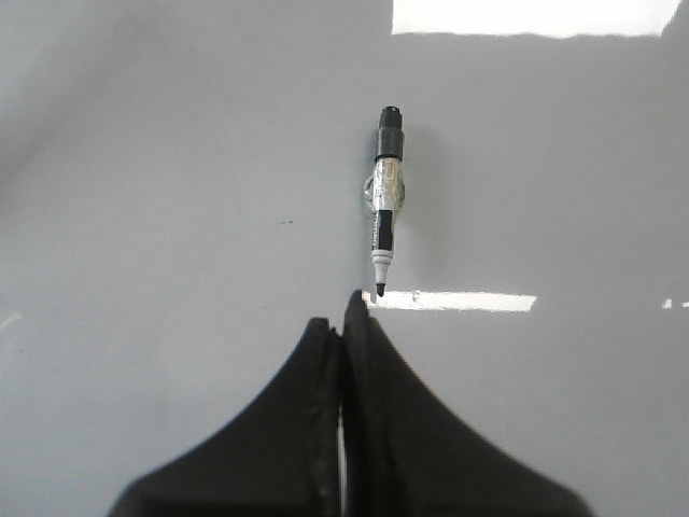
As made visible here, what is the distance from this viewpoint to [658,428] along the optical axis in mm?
360

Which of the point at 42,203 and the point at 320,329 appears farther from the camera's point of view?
the point at 42,203

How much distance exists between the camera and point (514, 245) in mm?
383

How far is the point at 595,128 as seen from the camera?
40.5cm

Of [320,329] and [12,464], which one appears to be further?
[12,464]

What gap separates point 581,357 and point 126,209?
0.335m

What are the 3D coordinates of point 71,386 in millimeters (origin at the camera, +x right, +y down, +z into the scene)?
(-180, 100, 350)

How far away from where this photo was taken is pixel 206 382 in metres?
0.354

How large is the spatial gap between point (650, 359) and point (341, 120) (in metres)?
0.277

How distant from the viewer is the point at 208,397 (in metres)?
0.352

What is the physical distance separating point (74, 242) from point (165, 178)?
2.96 inches

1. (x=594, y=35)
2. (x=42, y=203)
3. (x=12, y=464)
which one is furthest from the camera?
(x=594, y=35)

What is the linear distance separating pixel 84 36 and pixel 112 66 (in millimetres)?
33

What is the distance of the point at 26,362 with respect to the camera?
1.154 feet

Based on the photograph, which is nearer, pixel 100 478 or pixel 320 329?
pixel 320 329

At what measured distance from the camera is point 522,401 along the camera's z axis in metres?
0.361

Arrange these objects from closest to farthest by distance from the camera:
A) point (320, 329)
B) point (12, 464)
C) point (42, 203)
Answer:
1. point (320, 329)
2. point (12, 464)
3. point (42, 203)

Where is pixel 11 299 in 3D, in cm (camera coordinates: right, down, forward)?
(-22.6, 4.4, 35.9)

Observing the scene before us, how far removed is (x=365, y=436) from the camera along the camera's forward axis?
3.20 inches

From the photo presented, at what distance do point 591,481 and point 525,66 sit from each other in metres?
0.301

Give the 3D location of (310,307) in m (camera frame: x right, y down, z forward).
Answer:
(-0.024, 0.051, 0.368)

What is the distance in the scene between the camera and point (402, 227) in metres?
0.383

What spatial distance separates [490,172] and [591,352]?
14.5 cm
